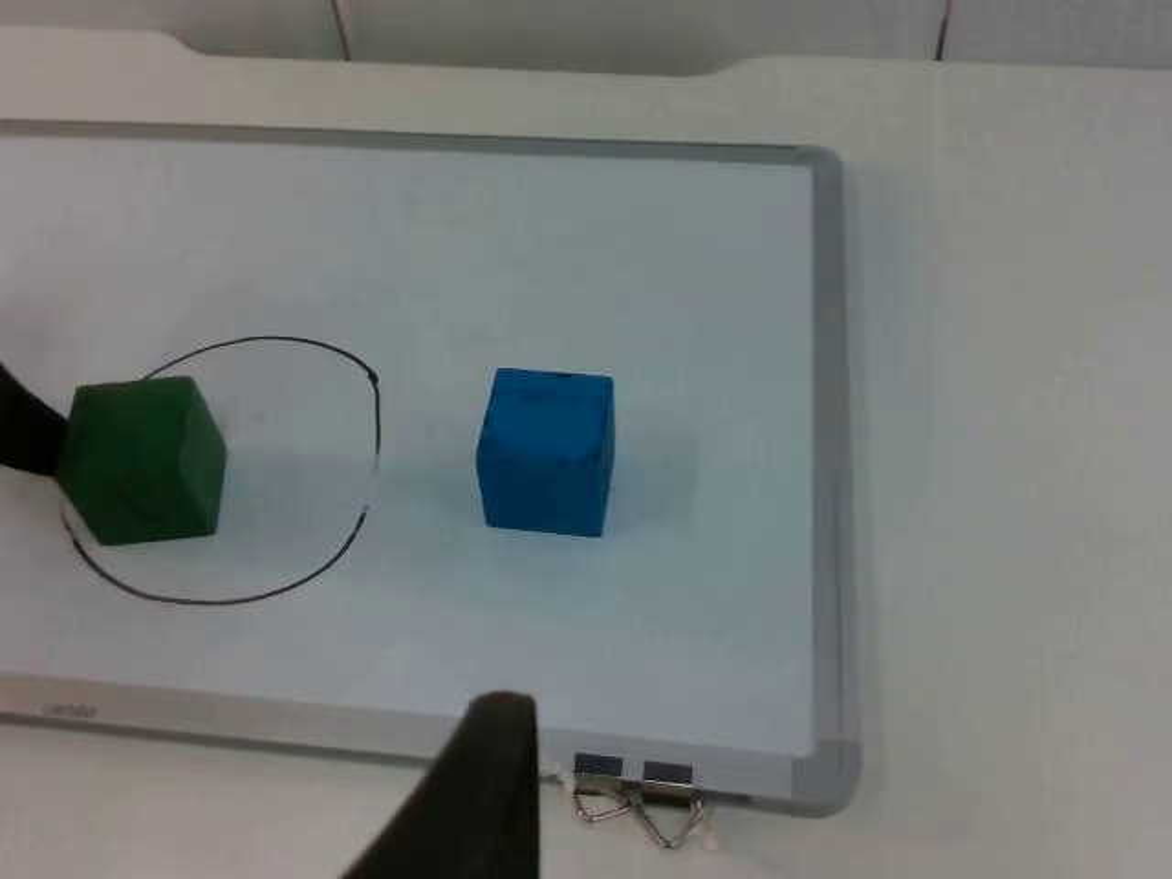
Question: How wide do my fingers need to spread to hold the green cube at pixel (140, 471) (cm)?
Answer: 7.2 cm

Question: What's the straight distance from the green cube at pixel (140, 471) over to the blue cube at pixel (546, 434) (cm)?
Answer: 16.1 cm

